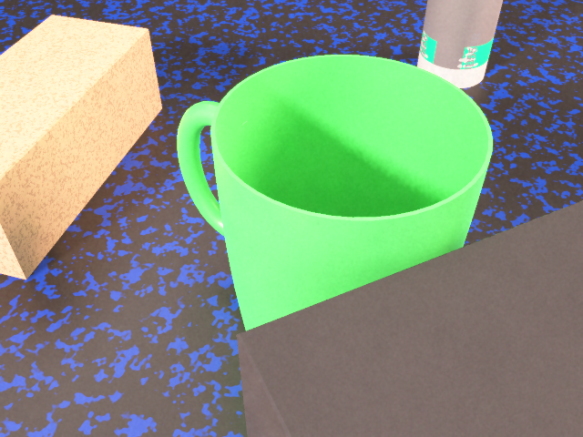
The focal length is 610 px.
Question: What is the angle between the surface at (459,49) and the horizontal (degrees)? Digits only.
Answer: 90

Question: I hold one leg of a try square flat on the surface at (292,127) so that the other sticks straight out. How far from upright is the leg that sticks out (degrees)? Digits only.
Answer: 88

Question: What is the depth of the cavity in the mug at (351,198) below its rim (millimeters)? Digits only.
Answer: 106

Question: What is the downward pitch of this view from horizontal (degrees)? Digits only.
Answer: 44

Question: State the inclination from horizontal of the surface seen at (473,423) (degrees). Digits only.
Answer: 0

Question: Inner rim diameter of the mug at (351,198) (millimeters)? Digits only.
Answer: 94

